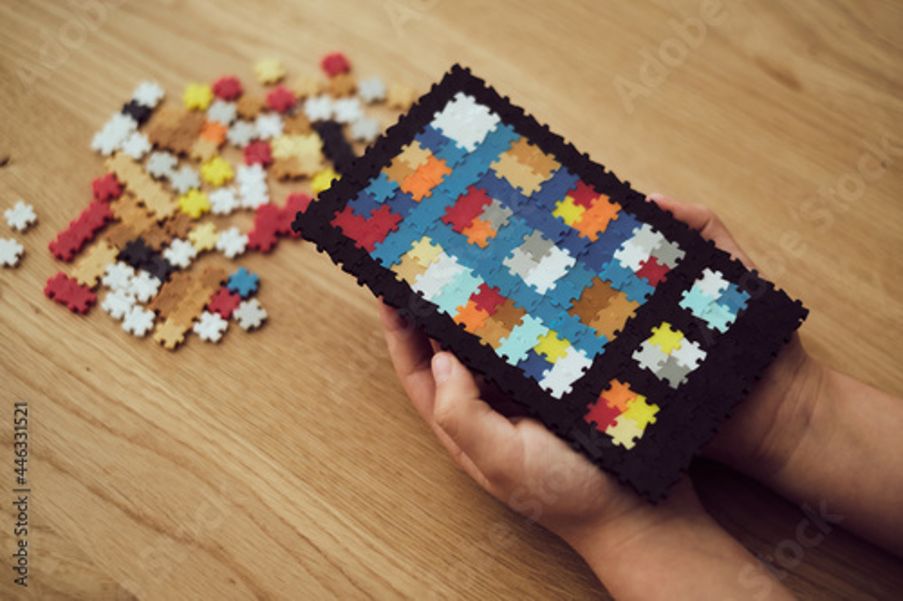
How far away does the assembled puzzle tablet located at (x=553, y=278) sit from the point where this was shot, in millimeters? 346 millimeters.
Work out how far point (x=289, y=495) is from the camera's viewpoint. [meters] 0.385 meters.
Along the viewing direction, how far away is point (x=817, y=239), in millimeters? 421 millimeters.
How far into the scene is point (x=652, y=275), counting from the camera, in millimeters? 347 millimeters.
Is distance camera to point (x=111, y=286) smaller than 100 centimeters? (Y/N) Y.
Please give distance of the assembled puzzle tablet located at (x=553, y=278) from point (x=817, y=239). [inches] 5.7 inches.
